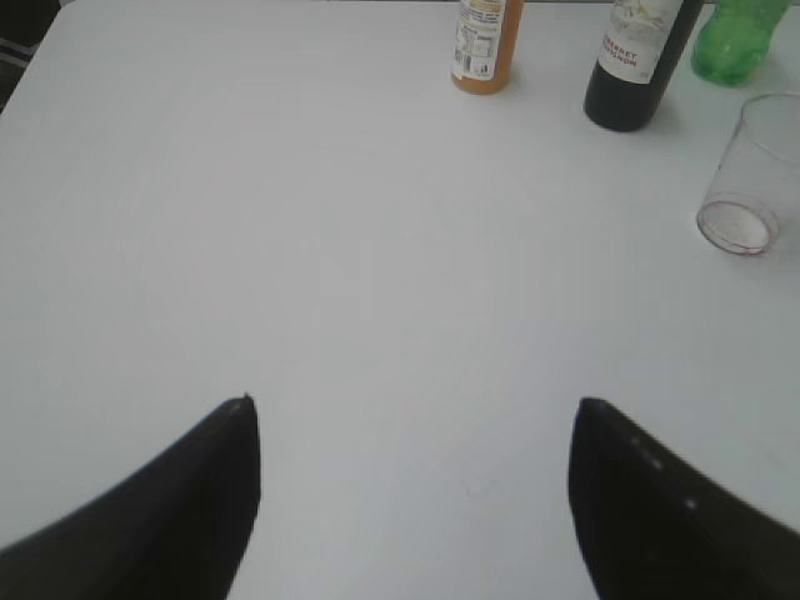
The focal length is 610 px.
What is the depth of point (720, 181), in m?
0.433
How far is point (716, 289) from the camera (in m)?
0.415
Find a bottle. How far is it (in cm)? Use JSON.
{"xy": [648, 31], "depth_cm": 44.4}
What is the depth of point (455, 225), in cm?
44.8
